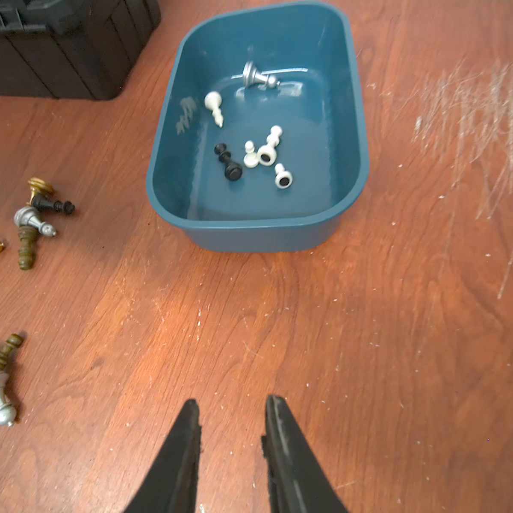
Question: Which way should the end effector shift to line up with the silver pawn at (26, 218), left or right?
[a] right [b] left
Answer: [b]

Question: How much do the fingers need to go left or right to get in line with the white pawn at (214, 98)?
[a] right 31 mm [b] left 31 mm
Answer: [b]

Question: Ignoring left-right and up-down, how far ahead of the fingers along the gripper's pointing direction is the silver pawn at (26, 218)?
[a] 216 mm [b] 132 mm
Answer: [a]

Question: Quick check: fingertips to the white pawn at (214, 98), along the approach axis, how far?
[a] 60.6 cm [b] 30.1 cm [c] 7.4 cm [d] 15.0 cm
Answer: [b]

